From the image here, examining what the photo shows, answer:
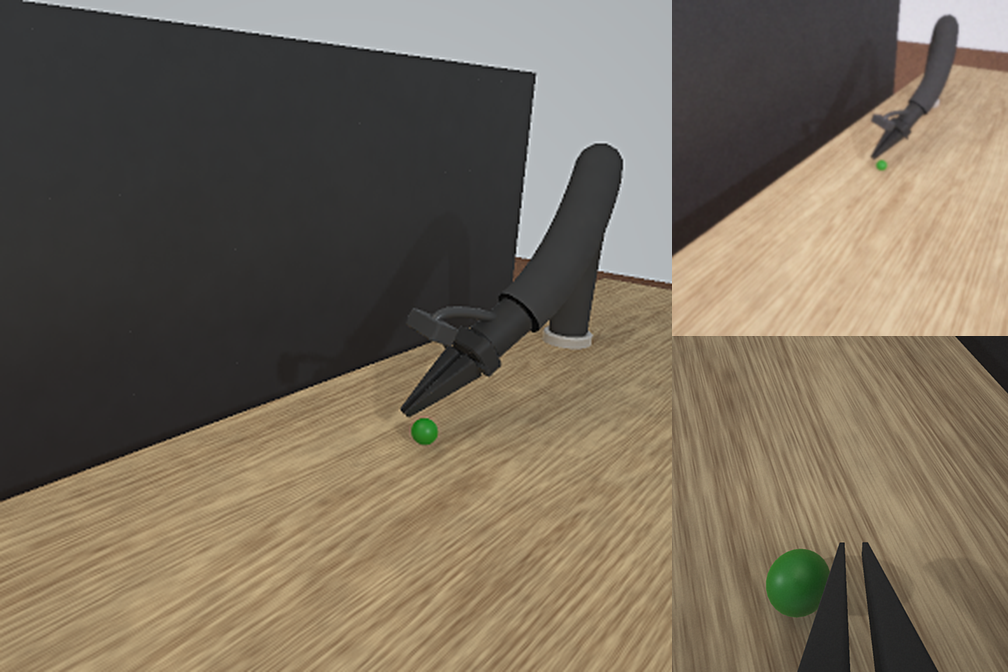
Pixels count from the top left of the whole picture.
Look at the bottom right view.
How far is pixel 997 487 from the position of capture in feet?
0.53

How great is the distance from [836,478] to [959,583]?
108 millimetres

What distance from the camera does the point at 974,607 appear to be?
129mm

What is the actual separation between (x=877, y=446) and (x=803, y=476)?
6.5cm

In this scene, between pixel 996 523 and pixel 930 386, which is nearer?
pixel 996 523

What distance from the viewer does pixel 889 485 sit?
0.16 metres

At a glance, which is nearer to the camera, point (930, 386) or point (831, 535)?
point (831, 535)

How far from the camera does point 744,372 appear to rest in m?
0.19

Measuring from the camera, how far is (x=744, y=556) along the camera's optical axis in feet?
0.43

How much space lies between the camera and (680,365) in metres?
0.19

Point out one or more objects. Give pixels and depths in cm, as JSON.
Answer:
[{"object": "ball", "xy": [796, 582], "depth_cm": 9.7}]

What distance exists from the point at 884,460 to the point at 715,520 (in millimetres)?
130

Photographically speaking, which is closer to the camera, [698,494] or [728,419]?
[698,494]

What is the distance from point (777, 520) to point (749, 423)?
89 mm

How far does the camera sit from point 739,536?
0.450 ft

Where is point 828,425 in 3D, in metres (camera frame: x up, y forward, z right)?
(0.066, 0.175, -0.009)

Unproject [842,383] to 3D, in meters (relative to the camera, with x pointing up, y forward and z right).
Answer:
(0.112, 0.194, 0.003)

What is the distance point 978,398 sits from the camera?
0.643 ft
